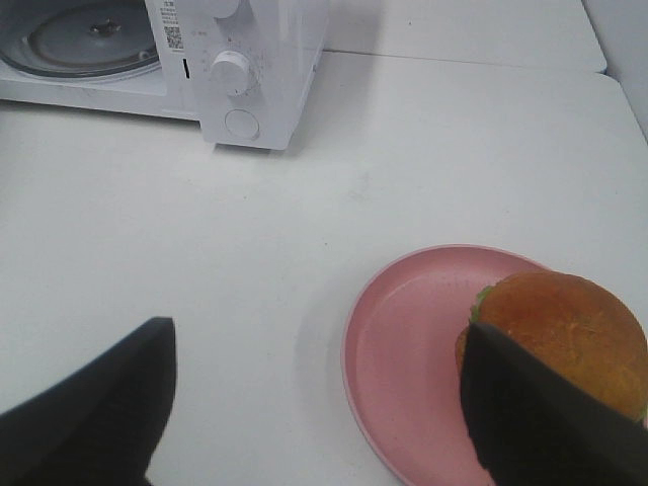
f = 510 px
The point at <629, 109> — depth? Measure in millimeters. The scene depth at the point at <629, 109> is 597 mm.
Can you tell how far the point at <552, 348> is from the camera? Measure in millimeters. The distance from the camera to the point at <552, 348> is 265 mm.
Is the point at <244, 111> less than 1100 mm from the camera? Yes
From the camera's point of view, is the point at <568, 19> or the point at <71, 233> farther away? Of the point at <71, 233> and the point at <568, 19>, the more distant from the viewpoint is the point at <568, 19>.
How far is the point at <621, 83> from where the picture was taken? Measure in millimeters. The distance from the camera to the point at <621, 83> comes out to 638 mm.
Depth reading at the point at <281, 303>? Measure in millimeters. From the viewpoint of this photo, the point at <281, 303> is 421 mm away.
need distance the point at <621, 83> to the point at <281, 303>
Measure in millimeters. The 3D distance between the point at <621, 83> and the point at <281, 303> comes to 519 mm.
